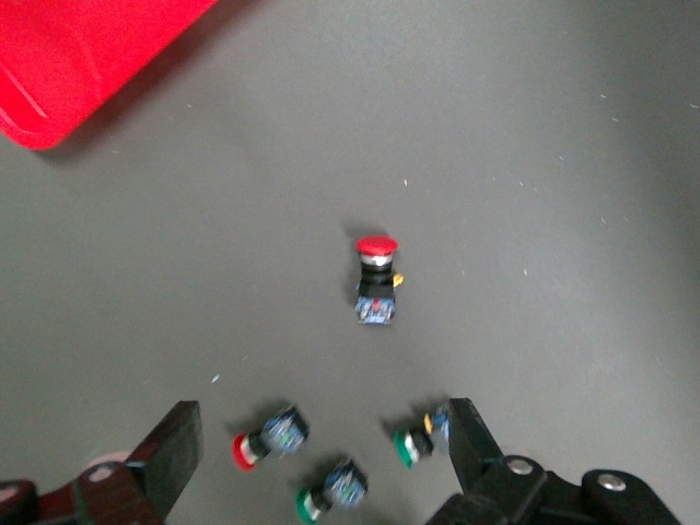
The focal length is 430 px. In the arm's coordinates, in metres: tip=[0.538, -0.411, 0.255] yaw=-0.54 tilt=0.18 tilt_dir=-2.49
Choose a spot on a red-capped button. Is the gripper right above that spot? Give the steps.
Red-capped button: pixel (375, 246)
Where the gripper would land: (359, 268)
Error right in the picture ≈ 0.015 m
Error up in the picture ≈ 0.023 m
Picture right, in the arm's axes = (cos(yaw), sin(yaw)) = (cos(-0.54), sin(-0.54)) = (0.858, -0.514)
Picture up, in the arm's axes = (-sin(yaw), cos(yaw)) = (0.514, 0.858)
Move = error right × picture right + error up × picture up = 0.015 × (0.858, -0.514) + 0.023 × (0.514, 0.858) = (0.025, 0.012) m
Target = tip + move = (0.538, -0.411) + (0.025, 0.012) = (0.563, -0.399) m
Length of the move = √(0.025² + 0.012²) = 0.028 m
Lined up (within 0.02 m)? 0.028 ≥ 0.02, so no
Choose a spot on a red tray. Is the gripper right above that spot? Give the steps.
Red tray: pixel (69, 51)
Where the gripper would land: (359, 268)
Error right in the picture ≈ -0.259 m
Error up in the picture ≈ 0.198 m
Picture right, in the arm's axes = (cos(yaw), sin(yaw)) = (cos(-0.54), sin(-0.54)) = (0.858, -0.514)
Picture up, in the arm's axes = (-sin(yaw), cos(yaw)) = (0.514, 0.858)
Move = error right × picture right + error up × picture up = -0.259 × (0.858, -0.514) + 0.198 × (0.514, 0.858) = (-0.120, 0.303) m
Target = tip + move = (0.538, -0.411) + (-0.120, 0.303) = (0.418, -0.108) m
Length of the move = √((-0.120)² + 0.303²) = 0.326 m
Lined up (within 0.02 m)? 0.326 ≥ 0.02, so no
